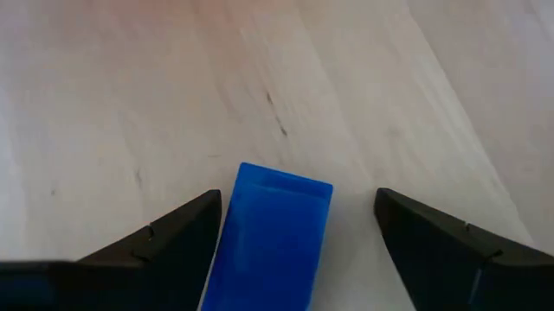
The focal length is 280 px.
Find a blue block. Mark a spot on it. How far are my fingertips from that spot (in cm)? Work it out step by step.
Where the fingertips would meet: at (303, 201), depth ≈ 10.9 cm
Blue block: at (264, 269), depth ≈ 9.2 cm
Ahead = object depth - fingertip depth = 9.2 - 10.9 = -1.7 cm
Right of the fingertips ≈ -1.4 cm
Down from the fingertips ≈ 2.0 cm
Straight-line distance = √(ahead² + right² + down²) = √((-1.7)² + (-1.4)² + 2.0²) = 3.0 cm
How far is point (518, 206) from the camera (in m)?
0.107
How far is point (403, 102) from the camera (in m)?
0.117
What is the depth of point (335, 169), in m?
0.114
